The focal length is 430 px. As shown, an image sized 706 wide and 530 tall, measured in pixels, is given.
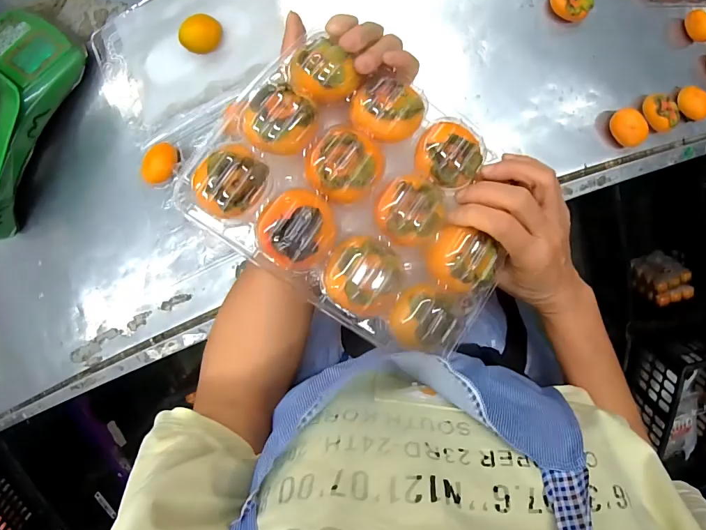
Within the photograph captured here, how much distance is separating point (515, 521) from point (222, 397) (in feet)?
0.721

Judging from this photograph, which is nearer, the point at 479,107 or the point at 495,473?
the point at 495,473

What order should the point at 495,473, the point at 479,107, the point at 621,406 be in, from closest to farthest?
the point at 495,473, the point at 621,406, the point at 479,107

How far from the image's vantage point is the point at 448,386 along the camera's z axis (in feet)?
0.771

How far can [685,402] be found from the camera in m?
0.982

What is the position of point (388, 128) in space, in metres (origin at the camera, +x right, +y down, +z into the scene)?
(0.022, -0.092, 0.278)

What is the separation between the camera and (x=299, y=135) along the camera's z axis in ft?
0.871

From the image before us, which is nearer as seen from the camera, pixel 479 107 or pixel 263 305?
pixel 263 305

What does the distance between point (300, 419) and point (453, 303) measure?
0.134 metres

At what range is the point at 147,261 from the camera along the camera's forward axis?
0.494 m

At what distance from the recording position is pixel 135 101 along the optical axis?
46.0 centimetres

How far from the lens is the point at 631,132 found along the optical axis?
396 millimetres

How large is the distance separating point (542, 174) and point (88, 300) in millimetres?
556

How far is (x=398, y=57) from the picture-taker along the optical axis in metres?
0.276

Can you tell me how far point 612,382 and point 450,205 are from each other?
212mm

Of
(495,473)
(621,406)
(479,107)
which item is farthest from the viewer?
(479,107)

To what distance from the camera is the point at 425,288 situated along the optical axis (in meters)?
0.283

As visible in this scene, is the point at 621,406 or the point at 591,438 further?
the point at 621,406

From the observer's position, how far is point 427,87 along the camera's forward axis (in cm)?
43.9

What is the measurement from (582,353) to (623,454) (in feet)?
0.367

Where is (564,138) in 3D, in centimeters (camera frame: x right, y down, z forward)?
(24.2, -15.4, 44.6)

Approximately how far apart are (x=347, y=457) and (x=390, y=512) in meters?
0.036

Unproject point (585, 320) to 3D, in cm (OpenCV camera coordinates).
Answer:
(18.9, 4.2, 31.2)
